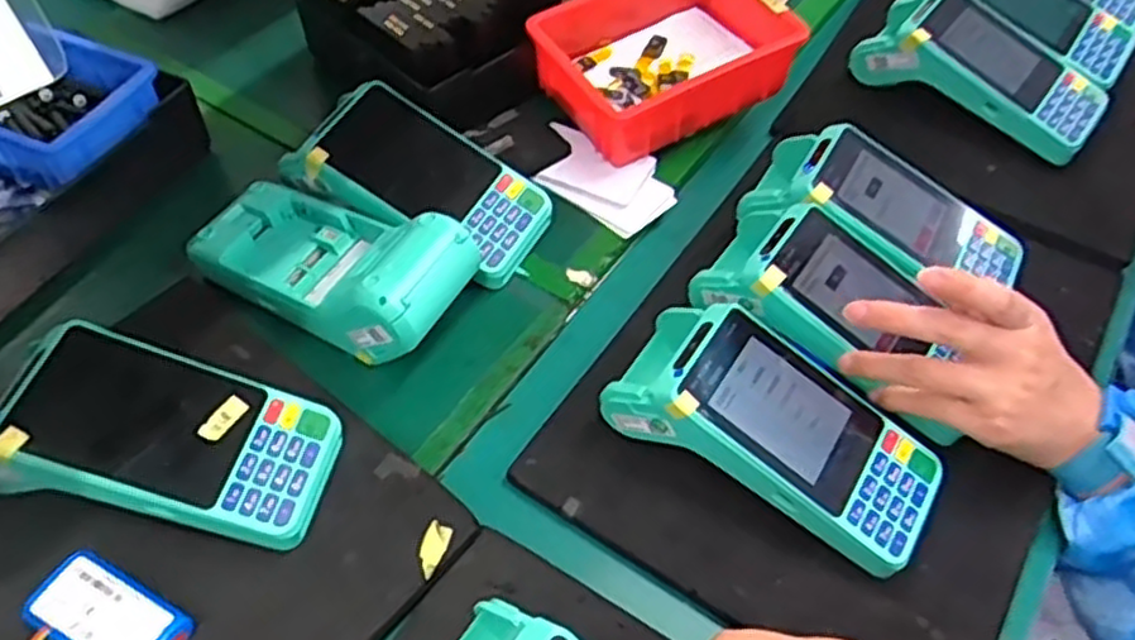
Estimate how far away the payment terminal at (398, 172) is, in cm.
53.8
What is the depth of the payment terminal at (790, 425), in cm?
44.4
